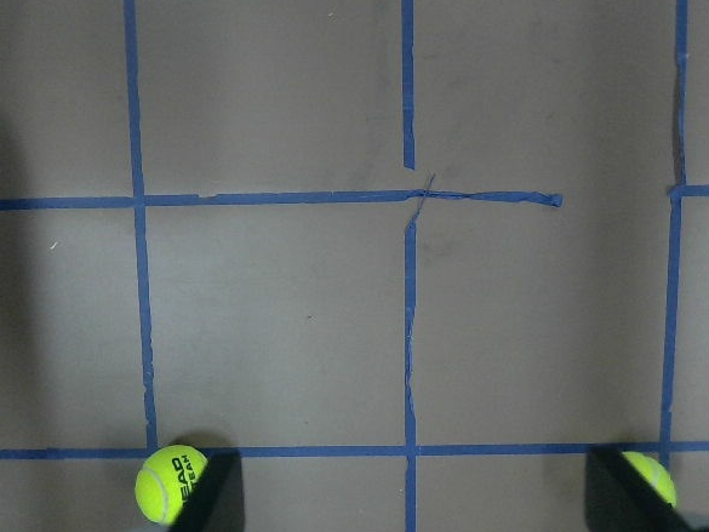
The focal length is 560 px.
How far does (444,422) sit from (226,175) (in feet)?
0.990

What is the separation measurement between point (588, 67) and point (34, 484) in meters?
0.640

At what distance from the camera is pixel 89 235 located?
0.514m

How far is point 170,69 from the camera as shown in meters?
0.493

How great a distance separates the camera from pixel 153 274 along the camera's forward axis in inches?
20.34

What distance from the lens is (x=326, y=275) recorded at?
51.1cm

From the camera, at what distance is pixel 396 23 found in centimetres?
48.1

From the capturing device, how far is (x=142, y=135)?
50.1 centimetres

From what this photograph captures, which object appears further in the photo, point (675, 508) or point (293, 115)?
point (675, 508)

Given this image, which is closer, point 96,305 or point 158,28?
point 158,28

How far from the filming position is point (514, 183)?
1.624 ft

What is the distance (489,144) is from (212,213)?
0.253 metres

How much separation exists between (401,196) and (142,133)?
0.236 metres

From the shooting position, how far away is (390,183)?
1.637 ft

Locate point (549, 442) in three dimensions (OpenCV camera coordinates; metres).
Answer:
(0.183, 0.166, 0.524)

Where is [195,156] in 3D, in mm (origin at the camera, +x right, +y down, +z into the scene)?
(-141, -97, 502)

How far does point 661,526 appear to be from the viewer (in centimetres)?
10.9

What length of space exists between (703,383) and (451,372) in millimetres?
233

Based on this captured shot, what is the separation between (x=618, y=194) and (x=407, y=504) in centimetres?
34.6

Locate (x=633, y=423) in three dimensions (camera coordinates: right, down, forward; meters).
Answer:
(0.260, 0.147, 0.519)
